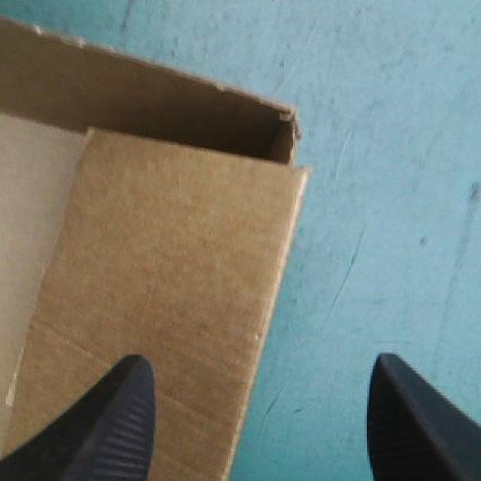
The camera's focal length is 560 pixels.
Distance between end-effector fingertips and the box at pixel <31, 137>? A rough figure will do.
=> About 199 millimeters
